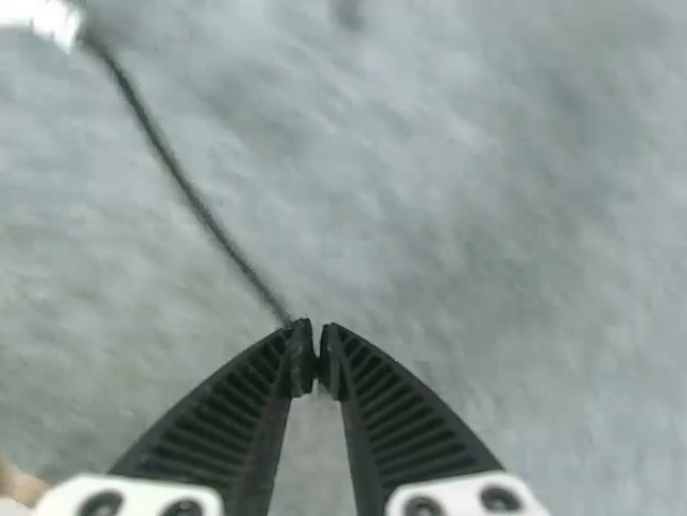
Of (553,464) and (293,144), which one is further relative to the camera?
(553,464)

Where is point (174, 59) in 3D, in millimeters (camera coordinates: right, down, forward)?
(-65, -71, 174)

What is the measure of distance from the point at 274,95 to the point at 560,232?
142mm

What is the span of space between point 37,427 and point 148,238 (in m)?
0.093

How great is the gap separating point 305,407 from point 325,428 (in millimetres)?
15

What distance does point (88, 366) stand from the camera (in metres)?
0.197

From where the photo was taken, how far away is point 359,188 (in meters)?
0.200

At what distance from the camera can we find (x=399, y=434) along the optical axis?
0.091 m

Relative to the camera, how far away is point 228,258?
197 millimetres

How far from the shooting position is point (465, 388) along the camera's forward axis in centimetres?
23.8

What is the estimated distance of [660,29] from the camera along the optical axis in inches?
8.24

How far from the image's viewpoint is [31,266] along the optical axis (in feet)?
0.599

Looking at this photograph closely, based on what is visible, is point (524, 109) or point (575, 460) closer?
point (524, 109)

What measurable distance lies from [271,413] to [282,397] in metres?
0.010

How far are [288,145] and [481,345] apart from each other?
0.130m

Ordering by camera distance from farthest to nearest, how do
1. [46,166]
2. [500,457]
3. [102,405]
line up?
[500,457]
[102,405]
[46,166]

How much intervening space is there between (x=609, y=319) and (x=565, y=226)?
59 mm

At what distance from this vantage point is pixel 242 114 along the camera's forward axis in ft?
0.602

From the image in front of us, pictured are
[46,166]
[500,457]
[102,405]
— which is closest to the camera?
[46,166]

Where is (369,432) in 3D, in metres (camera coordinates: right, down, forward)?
(0.003, 0.033, 0.093)

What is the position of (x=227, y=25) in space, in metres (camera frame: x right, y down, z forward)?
(-0.046, -0.084, 0.174)

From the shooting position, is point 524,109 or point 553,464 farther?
point 553,464

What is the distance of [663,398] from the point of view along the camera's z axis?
0.877 ft
